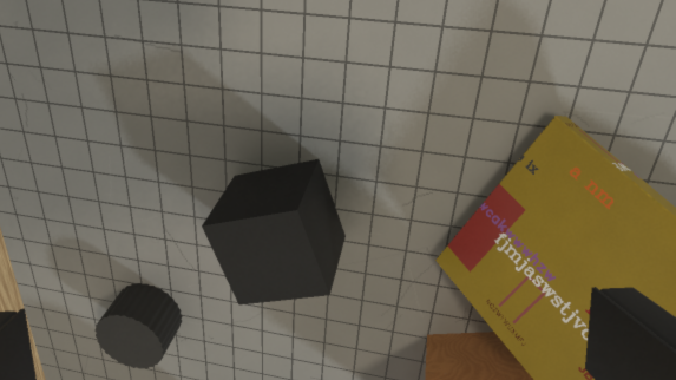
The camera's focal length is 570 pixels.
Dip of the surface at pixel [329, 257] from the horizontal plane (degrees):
90°
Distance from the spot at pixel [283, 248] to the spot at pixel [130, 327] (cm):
11.9 centimeters
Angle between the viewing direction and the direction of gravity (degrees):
32°
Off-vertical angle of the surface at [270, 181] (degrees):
0°
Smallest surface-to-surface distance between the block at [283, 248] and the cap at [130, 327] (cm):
7.0 centimeters
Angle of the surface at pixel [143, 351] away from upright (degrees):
90°
